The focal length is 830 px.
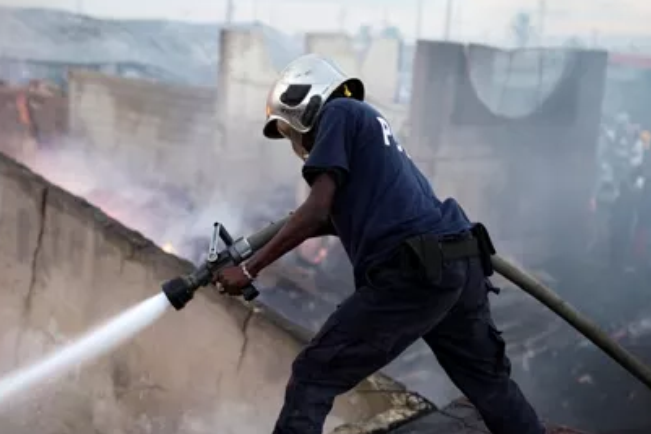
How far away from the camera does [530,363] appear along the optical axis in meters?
11.4

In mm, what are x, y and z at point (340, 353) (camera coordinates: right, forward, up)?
(55, 3136, -516)

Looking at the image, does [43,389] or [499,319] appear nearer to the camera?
[43,389]

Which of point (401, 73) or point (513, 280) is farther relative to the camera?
point (401, 73)

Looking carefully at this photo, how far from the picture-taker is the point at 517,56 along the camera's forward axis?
16.9 meters

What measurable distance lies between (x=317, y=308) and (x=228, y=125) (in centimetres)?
721

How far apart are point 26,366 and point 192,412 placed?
7.24 feet

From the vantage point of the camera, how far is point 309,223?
10.2 feet

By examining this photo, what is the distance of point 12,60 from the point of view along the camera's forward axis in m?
27.5

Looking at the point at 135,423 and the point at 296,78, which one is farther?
the point at 135,423

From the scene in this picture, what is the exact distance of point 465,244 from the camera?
10.6 feet

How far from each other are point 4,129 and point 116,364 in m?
15.5

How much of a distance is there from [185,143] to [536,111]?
311 inches

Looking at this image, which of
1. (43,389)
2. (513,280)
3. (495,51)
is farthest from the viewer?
(495,51)

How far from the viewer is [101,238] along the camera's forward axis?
6.52 m

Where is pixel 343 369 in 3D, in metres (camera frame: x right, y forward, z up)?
(0.07, 3.16, -0.58)

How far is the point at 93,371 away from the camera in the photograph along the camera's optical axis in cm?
656

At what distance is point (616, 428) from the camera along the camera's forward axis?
9.43 meters

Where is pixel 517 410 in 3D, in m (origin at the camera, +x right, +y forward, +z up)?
(0.77, 3.35, -0.78)

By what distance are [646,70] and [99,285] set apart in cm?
2229

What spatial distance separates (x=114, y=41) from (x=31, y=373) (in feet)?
87.3

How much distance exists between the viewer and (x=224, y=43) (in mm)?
18197

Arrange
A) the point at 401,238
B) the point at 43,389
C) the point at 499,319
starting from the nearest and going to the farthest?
the point at 401,238, the point at 43,389, the point at 499,319
